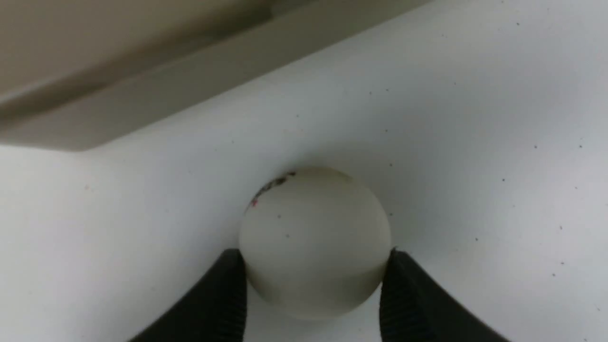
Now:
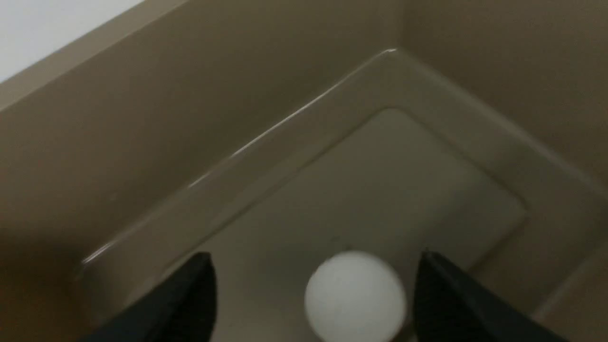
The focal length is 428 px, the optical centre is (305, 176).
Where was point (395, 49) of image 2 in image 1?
out of view
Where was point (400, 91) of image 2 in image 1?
out of view
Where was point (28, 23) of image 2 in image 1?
out of view
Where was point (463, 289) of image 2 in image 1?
on the gripper
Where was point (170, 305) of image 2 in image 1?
on the gripper
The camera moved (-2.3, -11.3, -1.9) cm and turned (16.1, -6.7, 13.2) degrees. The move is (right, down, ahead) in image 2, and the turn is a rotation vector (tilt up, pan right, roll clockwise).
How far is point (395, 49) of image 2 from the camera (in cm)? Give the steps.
In image 1: out of view, so can't triangulate
Depth by eye ~ 27.3 cm
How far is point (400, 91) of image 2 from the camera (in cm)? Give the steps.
In image 1: out of view, so can't triangulate
Depth by eye ~ 26.6 cm
